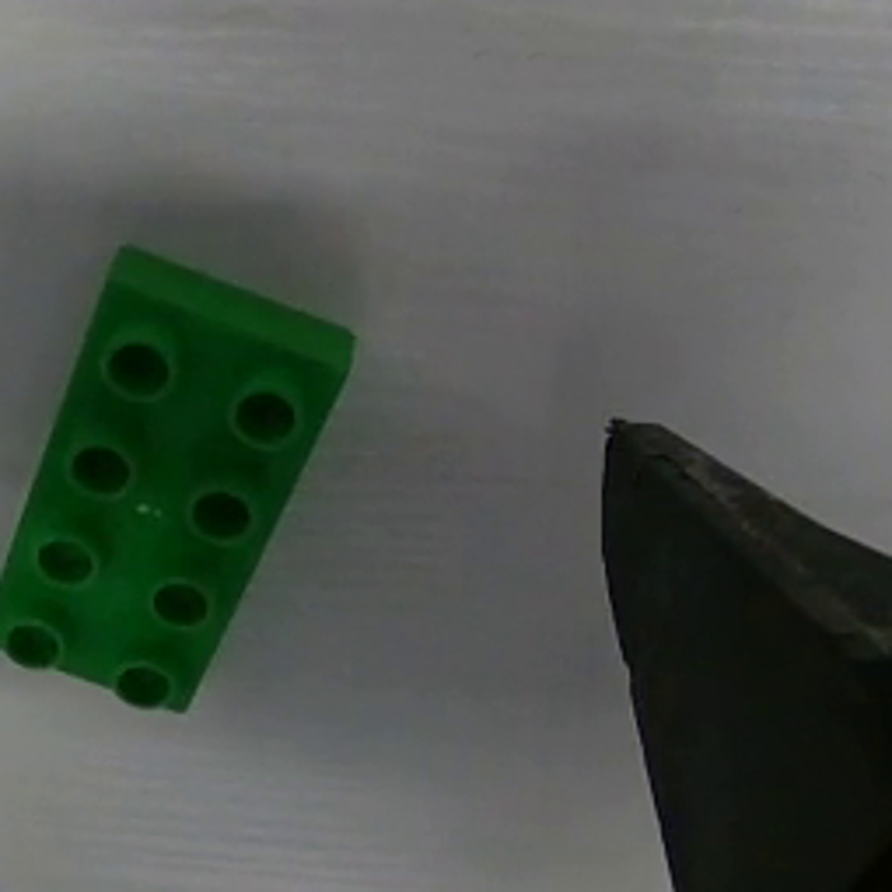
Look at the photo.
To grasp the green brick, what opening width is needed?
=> Approximately 3.0 cm.
